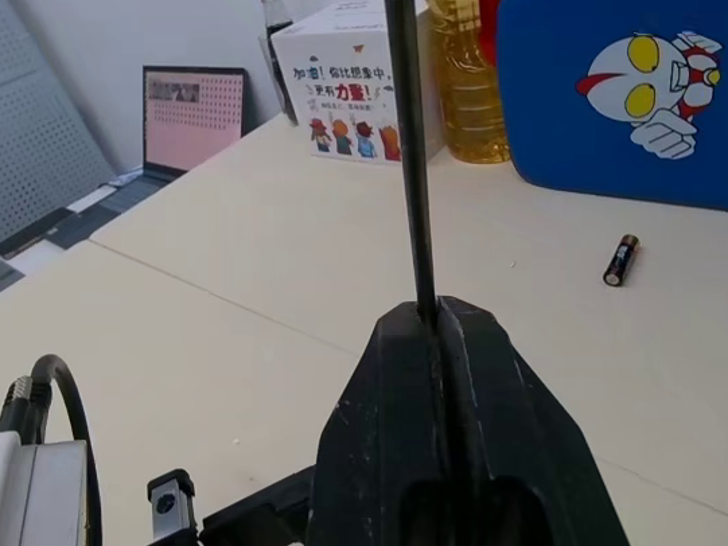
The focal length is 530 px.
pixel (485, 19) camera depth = 464 mm
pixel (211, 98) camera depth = 952 mm
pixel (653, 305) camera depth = 342 mm
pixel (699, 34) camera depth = 331 mm
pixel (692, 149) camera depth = 378 mm
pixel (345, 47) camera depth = 525 mm
